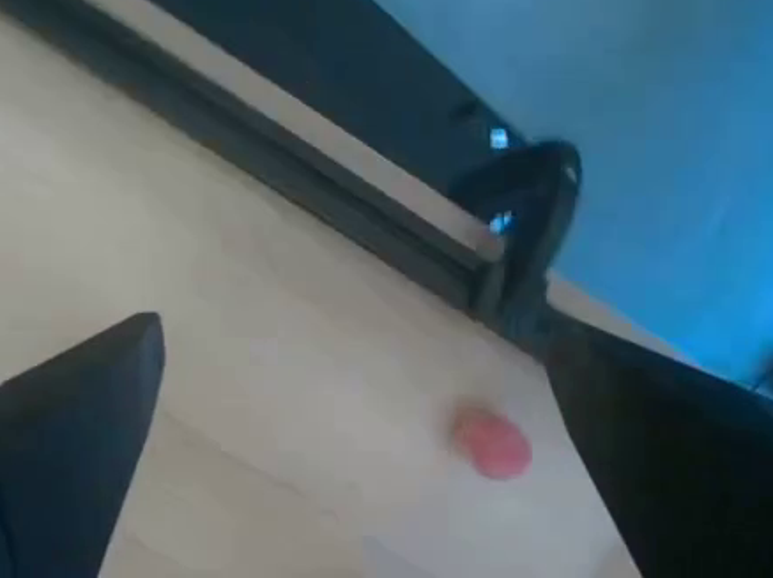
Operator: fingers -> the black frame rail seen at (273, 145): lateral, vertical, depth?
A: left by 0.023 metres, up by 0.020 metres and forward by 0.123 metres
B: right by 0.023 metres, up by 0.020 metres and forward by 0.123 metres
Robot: A
